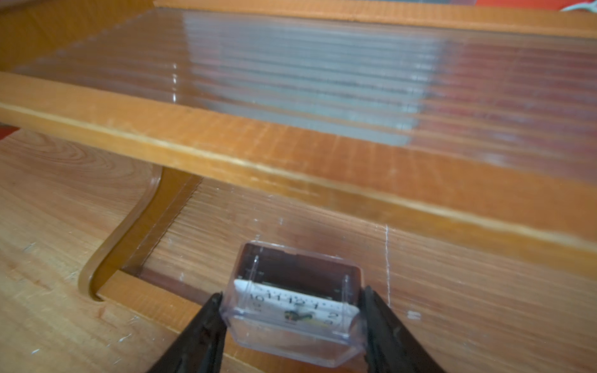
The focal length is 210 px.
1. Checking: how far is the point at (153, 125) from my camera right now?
About 6.4 centimetres
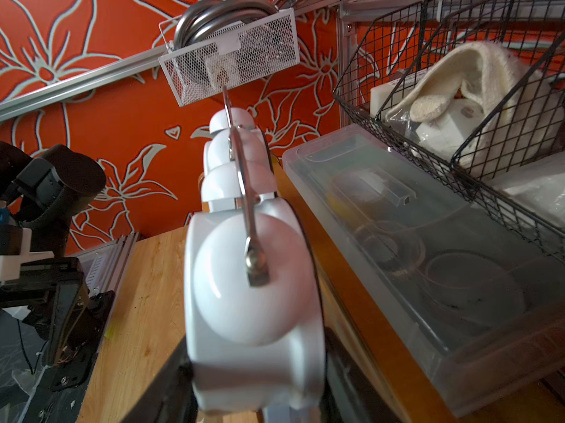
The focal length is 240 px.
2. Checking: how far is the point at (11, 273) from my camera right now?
About 18.7 centimetres
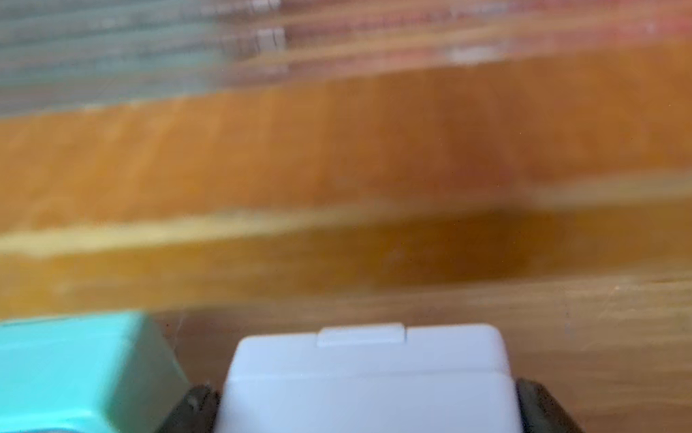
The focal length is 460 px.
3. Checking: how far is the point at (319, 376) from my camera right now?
About 9.0 centimetres
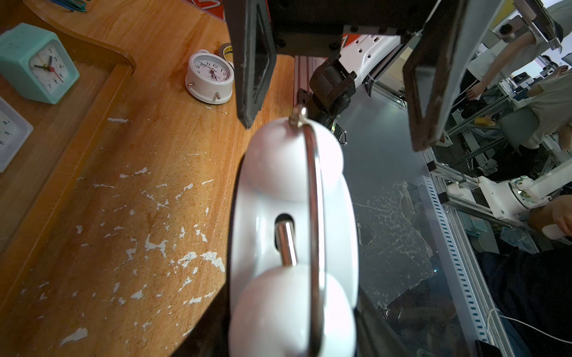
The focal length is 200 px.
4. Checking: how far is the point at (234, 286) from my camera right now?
About 6.3 centimetres
